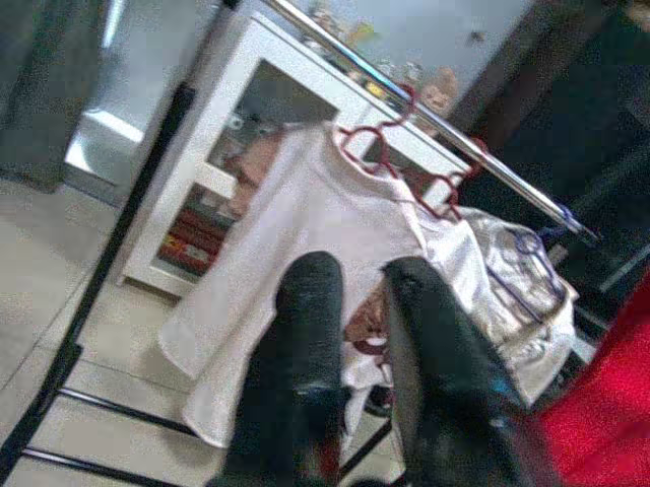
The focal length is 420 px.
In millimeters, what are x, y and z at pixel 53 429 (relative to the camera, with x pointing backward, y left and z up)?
(-751, 503, -341)

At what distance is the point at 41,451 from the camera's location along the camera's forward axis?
2.334 ft

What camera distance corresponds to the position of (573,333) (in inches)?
27.26

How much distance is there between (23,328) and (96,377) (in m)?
0.183

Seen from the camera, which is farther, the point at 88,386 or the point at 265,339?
the point at 88,386

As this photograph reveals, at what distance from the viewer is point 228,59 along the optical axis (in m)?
0.919

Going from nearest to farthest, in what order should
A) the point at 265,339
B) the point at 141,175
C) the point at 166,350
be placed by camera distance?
the point at 265,339
the point at 141,175
the point at 166,350

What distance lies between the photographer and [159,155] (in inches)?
22.93

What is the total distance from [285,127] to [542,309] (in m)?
0.527

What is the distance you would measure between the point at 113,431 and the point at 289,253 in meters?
0.526

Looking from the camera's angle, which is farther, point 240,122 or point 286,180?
point 240,122

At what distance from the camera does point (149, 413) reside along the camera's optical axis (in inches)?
34.56

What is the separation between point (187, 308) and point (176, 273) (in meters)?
0.393

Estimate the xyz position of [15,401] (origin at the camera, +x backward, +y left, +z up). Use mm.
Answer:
(-753, 572, -289)

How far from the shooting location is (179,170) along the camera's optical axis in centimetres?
100.7

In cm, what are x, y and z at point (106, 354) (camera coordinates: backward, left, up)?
(-92.1, 49.7, -24.9)

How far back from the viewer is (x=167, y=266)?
1.141 m

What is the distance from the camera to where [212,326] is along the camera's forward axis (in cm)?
76.4

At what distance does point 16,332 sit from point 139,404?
0.289 meters

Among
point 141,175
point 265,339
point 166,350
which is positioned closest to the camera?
point 265,339

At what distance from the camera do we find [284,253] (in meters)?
0.670

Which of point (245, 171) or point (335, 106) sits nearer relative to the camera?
point (245, 171)

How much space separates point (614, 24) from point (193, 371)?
1175 millimetres
